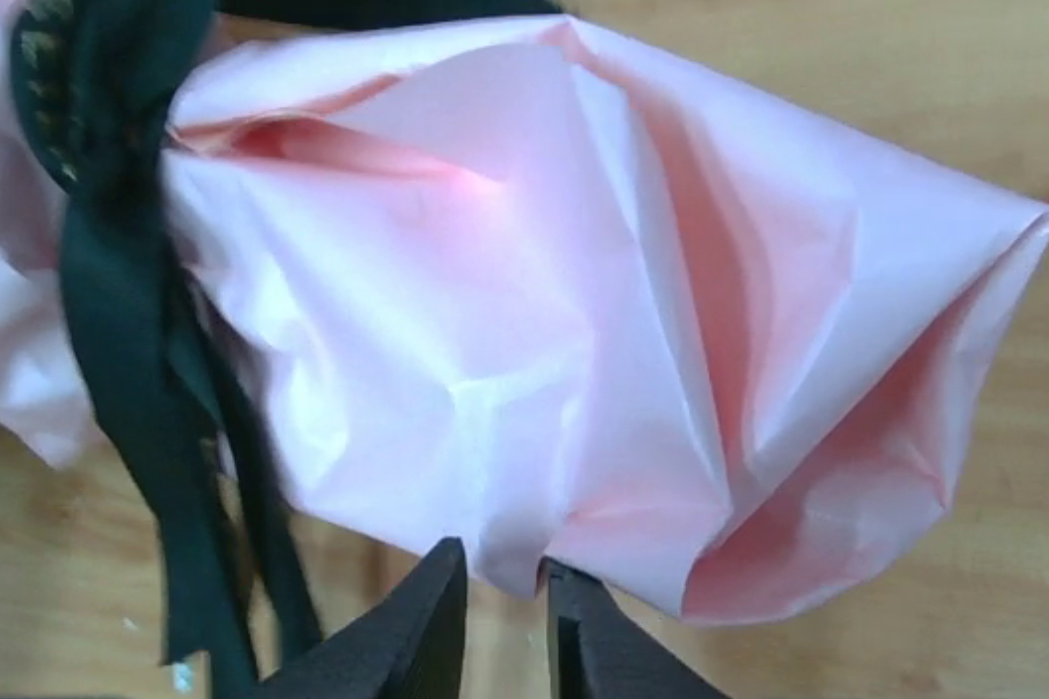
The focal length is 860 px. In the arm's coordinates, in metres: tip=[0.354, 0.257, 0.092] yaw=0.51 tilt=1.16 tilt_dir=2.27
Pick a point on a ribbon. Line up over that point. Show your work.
Ribbon: pixel (128, 320)
Going straight down, the gripper lands at: (508, 565)
Error right in the image: about -0.084 m
Error up in the image: about 0.055 m
Image right, in the arm's axes = (cos(yaw), sin(yaw)) = (cos(0.51), sin(0.51)) = (0.873, 0.488)
Image up, in the arm's axes = (-sin(yaw), cos(yaw)) = (-0.488, 0.873)
Move = error right * image right + error up * image up = -0.084 * (0.873, 0.488) + 0.055 * (-0.488, 0.873) = (-0.100, 0.007) m
Target = tip + move = (0.354, 0.257) + (-0.100, 0.007) = (0.254, 0.264) m
Length of the move = sqrt((-0.100)^2 + 0.007^2) = 0.100 m
Already lined up (within 0.02 m)? 0.100 >= 0.02, so no
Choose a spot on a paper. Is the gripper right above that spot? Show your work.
Paper: pixel (563, 320)
Going straight down, the gripper lands at: (508, 565)
Error right in the image: about 0.015 m
Error up in the image: about 0.040 m
Image right, in the arm's axes = (cos(yaw), sin(yaw)) = (cos(0.51), sin(0.51)) = (0.873, 0.488)
Image up, in the arm's axes = (-sin(yaw), cos(yaw)) = (-0.488, 0.873)
Move = error right * image right + error up * image up = 0.015 * (0.873, 0.488) + 0.040 * (-0.488, 0.873) = (-0.006, 0.042) m
Target = tip + move = (0.354, 0.257) + (-0.006, 0.042) = (0.348, 0.299) m
Length of the move = sqrt((-0.006)^2 + 0.042^2) = 0.042 m
Lined up (within 0.02 m)? 0.042 >= 0.02, so no
